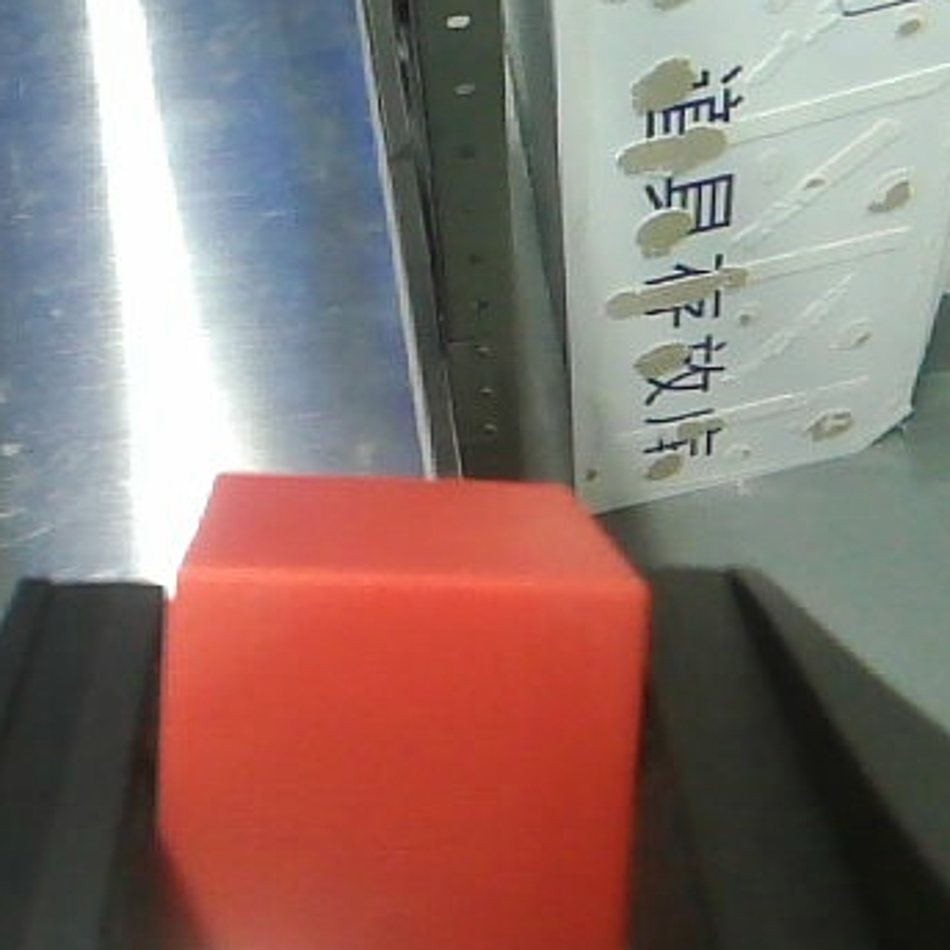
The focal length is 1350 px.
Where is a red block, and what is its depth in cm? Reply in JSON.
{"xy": [407, 658], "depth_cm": 9.3}
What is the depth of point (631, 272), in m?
0.978
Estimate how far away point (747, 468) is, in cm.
116.0
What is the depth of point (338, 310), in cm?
34.8
